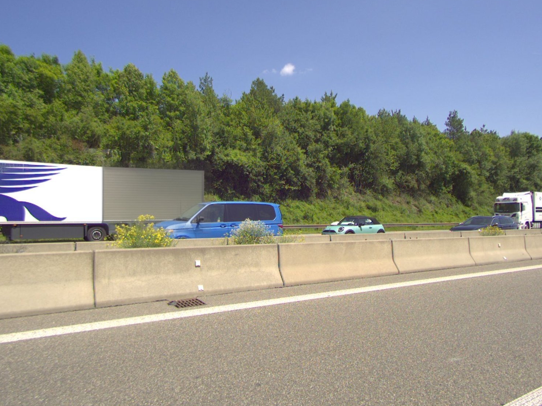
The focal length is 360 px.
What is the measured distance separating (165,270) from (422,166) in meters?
57.7

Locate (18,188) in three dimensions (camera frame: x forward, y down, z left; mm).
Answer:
(16583, -668, 12219)

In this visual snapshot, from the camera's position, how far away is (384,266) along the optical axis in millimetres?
8925

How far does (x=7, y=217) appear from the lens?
16300 millimetres

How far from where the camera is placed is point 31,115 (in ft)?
99.3

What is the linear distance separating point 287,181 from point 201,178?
22.3 m

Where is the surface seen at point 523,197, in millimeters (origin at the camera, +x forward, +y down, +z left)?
(38744, -541, -25744)

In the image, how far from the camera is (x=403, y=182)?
53051mm

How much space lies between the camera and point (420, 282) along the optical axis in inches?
308

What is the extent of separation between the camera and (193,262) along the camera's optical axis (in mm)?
6286

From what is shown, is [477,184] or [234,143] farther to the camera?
[477,184]

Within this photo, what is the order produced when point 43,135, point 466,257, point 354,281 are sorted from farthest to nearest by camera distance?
point 43,135
point 466,257
point 354,281

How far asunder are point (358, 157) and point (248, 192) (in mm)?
20570

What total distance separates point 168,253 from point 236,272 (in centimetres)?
138

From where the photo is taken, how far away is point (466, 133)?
73179mm

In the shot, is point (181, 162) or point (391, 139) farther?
point (391, 139)

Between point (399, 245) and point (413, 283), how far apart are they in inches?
78.0

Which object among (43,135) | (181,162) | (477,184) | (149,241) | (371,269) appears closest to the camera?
(149,241)

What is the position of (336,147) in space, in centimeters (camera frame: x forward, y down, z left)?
(5084, -737, -900)

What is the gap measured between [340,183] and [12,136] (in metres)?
39.3

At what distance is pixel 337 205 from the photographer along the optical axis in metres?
44.8

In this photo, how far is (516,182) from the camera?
7663 centimetres

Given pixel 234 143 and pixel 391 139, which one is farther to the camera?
pixel 391 139
